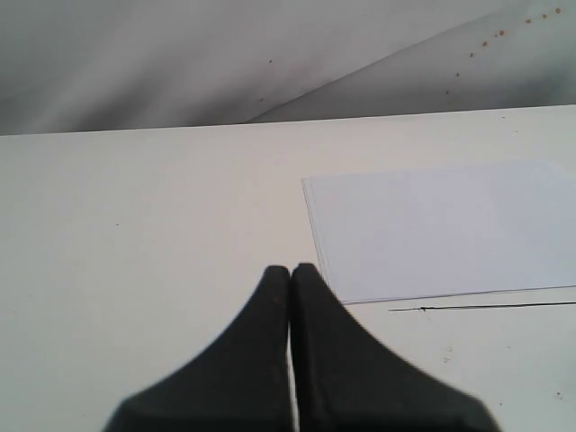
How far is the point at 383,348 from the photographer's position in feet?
0.246

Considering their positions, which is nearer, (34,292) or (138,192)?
(34,292)

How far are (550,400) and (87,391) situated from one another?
0.312 meters

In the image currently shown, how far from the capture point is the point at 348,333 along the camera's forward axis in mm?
82

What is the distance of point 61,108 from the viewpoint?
0.764 meters

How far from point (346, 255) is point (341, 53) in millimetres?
449

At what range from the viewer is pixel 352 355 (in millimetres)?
73

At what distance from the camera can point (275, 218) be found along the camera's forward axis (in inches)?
18.67

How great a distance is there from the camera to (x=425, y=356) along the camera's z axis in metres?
0.324

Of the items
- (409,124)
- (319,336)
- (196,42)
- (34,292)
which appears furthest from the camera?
(196,42)

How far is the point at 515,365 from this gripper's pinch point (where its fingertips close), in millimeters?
269

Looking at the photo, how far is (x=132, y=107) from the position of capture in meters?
0.779

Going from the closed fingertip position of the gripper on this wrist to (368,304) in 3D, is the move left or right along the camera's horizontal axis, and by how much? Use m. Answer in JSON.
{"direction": "right", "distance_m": 0.067}

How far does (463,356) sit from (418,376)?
0.294 meters

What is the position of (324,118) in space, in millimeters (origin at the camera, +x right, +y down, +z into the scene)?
(72, -147, 835)

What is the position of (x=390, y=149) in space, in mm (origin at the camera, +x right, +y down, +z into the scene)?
(140, -62, 598)

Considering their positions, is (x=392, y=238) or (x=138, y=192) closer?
(x=392, y=238)

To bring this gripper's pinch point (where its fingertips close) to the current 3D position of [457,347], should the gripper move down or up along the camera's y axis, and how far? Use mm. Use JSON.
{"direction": "down", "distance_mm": 80}

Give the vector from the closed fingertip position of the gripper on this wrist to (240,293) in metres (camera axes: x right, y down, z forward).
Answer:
(-0.041, 0.053, 0.263)

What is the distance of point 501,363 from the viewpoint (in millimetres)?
319

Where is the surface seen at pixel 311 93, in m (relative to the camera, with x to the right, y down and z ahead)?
(0.046, -0.186, 0.799)

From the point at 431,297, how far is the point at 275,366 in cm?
33.3

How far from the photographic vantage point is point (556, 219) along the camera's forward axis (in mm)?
455

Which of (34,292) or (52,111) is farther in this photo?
(52,111)

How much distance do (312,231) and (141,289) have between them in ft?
0.565

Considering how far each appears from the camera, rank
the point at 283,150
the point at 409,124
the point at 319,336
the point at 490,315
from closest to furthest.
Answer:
1. the point at 319,336
2. the point at 490,315
3. the point at 283,150
4. the point at 409,124

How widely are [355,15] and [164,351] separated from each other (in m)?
0.592
